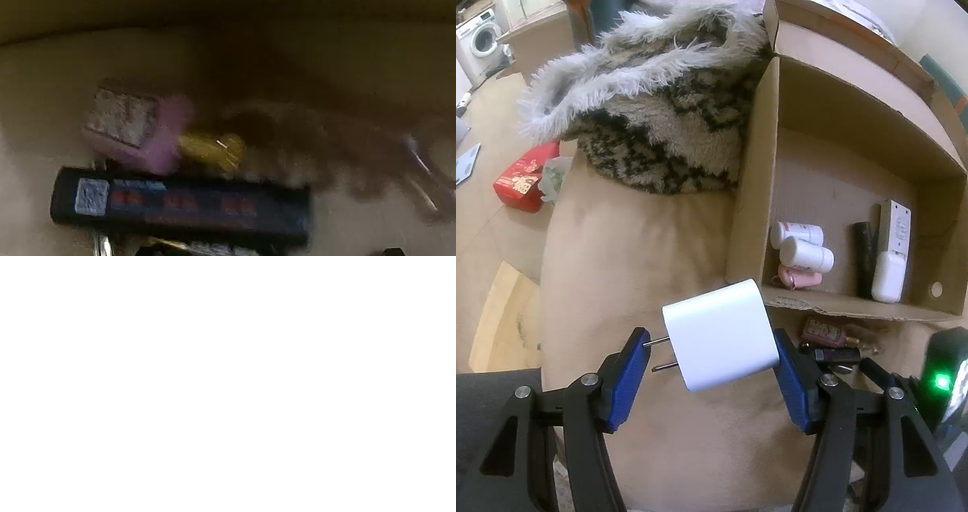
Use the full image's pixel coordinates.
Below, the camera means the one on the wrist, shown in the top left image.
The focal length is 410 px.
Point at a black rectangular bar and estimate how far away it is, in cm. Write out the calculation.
Location: (181, 207)
Endpoints: (178, 239), (184, 176)
Size in pixels = √((184 - 178)² + (239 - 176)²) = 63 px
True size ≈ 1.9 cm
Depth = focal length × true size / size in pixels = 410 × 1.9 / 63 = 12.4 cm
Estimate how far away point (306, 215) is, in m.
0.11
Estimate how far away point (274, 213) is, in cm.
11.5
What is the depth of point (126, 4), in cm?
9.8
